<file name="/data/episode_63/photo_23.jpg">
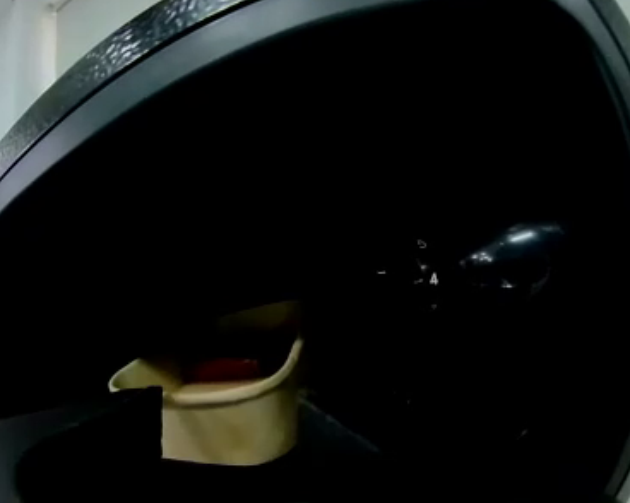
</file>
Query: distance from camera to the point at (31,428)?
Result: Around 2.9 cm.
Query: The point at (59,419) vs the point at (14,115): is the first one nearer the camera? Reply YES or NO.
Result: YES
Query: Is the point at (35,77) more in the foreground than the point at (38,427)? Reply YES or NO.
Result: NO
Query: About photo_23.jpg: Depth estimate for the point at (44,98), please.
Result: I'd estimate 5.0 cm.
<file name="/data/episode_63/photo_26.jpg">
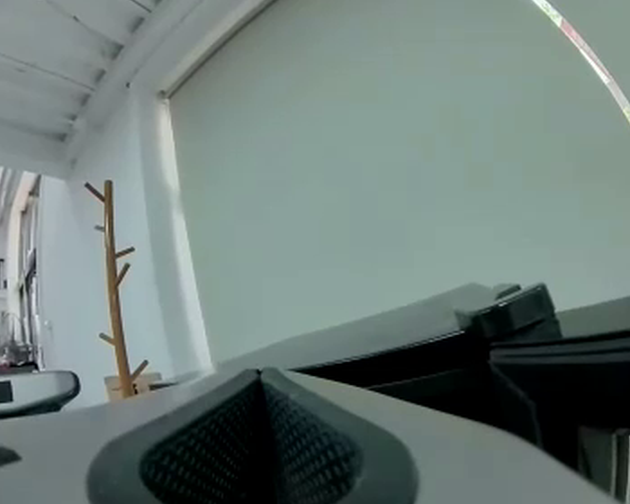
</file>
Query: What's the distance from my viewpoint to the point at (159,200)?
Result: The point at (159,200) sits about 113.7 cm away.
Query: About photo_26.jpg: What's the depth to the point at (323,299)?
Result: Roughly 93.0 cm.
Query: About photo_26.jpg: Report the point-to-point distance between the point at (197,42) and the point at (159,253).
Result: I get 118.2 cm.
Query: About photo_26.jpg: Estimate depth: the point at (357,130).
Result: The depth is 89.6 cm.
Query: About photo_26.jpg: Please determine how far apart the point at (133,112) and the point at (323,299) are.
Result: I'd say 142.5 cm.
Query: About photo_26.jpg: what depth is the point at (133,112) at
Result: The depth is 120.2 cm.
